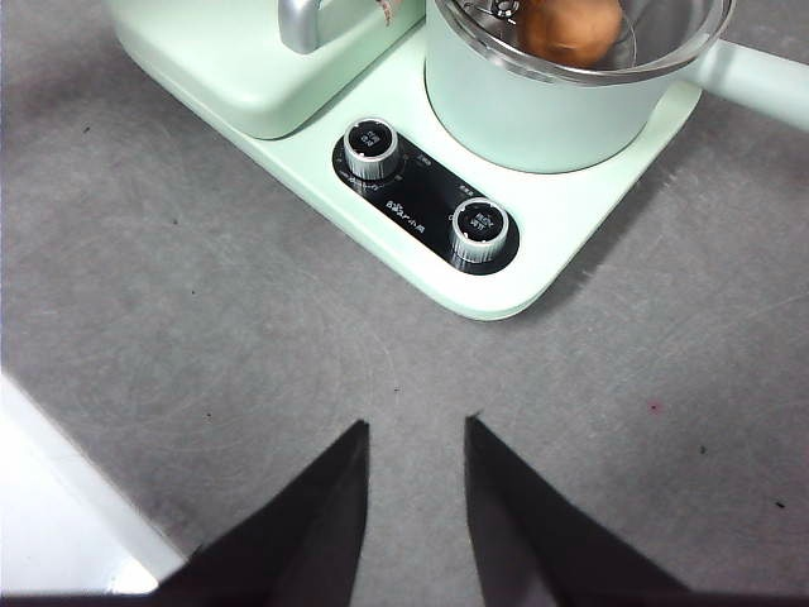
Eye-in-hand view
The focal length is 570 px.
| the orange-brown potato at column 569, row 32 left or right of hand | right |
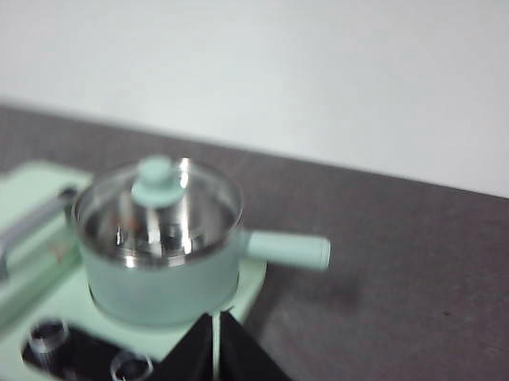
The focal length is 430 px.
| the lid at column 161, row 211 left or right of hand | left |
